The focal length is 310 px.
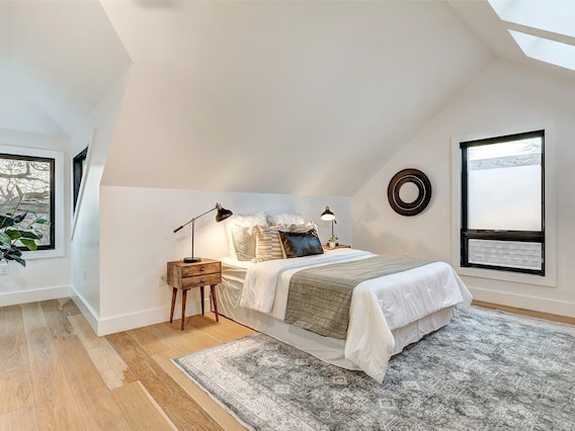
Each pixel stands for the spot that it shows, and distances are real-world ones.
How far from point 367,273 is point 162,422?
173 centimetres

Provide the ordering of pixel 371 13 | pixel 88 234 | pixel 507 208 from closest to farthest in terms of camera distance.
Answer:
pixel 371 13 → pixel 88 234 → pixel 507 208

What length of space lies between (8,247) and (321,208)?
3.90 metres

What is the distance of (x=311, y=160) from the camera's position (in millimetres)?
3983

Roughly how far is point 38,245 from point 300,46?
4.04 metres

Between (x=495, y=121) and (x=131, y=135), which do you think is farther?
(x=495, y=121)

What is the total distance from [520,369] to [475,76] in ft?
11.3

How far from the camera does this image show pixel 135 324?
3.04 meters

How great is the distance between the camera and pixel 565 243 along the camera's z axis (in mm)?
3415

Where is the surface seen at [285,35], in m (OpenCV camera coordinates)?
(-0.01, -1.40, 2.42)

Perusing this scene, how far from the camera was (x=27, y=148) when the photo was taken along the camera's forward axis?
3921 millimetres

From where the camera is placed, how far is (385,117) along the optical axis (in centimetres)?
390

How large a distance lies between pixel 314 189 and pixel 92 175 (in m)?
2.82

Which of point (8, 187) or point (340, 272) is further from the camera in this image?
point (8, 187)

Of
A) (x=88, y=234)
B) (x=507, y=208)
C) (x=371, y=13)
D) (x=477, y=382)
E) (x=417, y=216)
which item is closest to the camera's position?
(x=477, y=382)

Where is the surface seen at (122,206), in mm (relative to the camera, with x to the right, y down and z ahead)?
(-1603, -85, 3006)

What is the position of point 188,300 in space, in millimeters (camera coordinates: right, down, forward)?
(-1083, 935, 3392)

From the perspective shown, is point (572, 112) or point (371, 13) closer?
point (371, 13)

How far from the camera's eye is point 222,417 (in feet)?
5.66

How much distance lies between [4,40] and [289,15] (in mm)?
2720

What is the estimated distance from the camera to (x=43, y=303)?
385cm

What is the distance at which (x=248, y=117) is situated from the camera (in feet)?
9.74

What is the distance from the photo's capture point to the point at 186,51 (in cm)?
226
